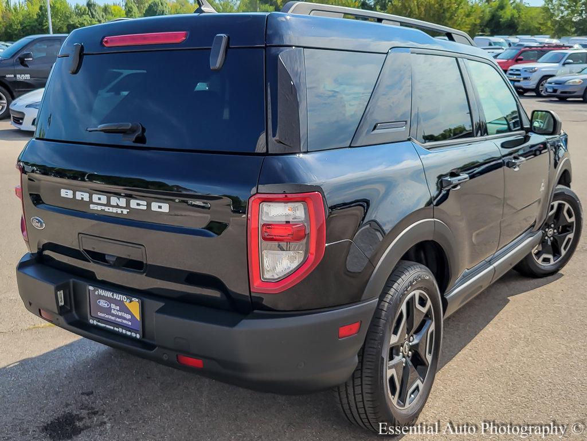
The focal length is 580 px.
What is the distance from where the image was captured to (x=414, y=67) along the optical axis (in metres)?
2.98

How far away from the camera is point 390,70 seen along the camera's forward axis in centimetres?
280

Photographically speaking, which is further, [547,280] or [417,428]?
[547,280]

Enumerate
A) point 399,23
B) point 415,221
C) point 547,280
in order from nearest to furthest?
point 415,221, point 399,23, point 547,280

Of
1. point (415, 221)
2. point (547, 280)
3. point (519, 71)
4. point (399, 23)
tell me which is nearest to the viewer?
point (415, 221)

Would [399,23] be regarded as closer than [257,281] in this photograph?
No

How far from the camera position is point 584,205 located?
729 cm

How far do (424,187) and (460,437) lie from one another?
1.22m

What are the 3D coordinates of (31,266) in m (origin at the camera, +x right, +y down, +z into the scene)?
(-1.32, 0.23, 2.91)

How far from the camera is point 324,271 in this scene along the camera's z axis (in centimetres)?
227

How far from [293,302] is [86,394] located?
1.53 meters

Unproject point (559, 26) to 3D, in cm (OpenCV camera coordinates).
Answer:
(2638, -1927, 5731)

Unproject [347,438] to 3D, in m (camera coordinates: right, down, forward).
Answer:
(0.26, 1.05, 2.77)

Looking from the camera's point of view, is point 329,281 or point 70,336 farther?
point 70,336

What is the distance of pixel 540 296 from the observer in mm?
4504

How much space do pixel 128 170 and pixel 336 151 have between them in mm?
889

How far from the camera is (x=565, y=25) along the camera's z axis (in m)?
56.7

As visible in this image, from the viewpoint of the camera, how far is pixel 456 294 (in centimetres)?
326

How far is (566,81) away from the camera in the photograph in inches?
826

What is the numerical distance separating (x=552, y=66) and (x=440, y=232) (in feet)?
74.4

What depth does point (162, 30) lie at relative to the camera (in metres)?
2.56

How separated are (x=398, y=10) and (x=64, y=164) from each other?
47887 millimetres

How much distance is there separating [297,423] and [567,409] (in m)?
1.41
